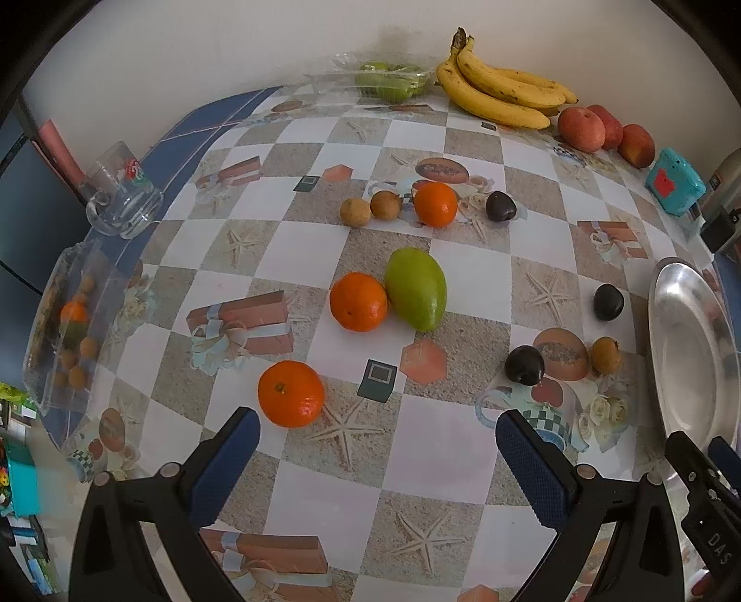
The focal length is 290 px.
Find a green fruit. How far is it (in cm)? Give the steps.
Position in the image: (415, 279)
Endpoints: (415, 248), (415, 329)
Size in pixels = 329 - 248 = 81 px
Actual size: about 5.1 cm
Distance = focal length * actual size / size in pixels = 290 * 5.1 / 81 = 18.3 cm
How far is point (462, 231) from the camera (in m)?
0.220
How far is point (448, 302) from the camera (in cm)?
19.7
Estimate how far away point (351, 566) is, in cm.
13.3
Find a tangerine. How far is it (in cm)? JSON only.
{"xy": [289, 389], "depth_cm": 14.8}
